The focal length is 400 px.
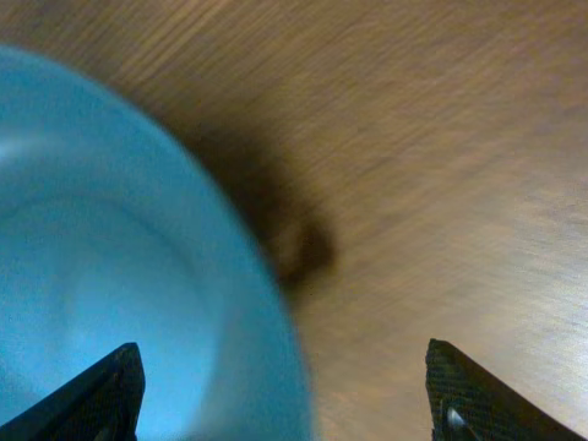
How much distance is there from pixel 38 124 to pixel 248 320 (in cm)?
10.4

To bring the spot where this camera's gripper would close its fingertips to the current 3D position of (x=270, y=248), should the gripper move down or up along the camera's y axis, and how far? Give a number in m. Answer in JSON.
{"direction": "up", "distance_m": 0.025}

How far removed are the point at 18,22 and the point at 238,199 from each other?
0.353 feet

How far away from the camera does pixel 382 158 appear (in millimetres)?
130

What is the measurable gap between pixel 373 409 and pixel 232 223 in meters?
0.083

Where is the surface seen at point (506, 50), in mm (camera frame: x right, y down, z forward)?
(63, -51, 120)

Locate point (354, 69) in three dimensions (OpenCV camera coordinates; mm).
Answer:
(19, -48, 128)

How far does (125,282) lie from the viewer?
149 mm

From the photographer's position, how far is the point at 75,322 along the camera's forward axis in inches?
6.08

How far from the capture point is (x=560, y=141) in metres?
0.121

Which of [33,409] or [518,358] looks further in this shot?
[518,358]

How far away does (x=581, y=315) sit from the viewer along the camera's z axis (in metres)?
0.127

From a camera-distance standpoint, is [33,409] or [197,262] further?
[197,262]

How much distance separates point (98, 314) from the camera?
6.01 inches

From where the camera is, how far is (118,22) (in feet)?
0.451

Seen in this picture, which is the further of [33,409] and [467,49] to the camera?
[467,49]

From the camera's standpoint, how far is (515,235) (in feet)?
0.416

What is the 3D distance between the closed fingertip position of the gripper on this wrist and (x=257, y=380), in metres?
0.056

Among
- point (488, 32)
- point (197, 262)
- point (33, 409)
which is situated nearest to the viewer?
point (33, 409)

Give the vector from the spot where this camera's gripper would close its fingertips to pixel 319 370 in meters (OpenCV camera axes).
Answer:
(0.014, 0.019, 0.048)

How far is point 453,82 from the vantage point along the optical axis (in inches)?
4.86

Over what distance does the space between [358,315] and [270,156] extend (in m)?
0.063

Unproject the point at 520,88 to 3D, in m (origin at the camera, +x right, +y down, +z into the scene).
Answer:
(0.067, -0.039, 0.121)

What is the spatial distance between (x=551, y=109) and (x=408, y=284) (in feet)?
0.223

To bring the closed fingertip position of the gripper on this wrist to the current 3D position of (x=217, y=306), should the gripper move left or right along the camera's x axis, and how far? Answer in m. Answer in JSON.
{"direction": "left", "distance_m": 0.023}

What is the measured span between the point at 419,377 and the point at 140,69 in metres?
0.146

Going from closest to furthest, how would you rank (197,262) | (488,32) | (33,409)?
(33,409), (488,32), (197,262)
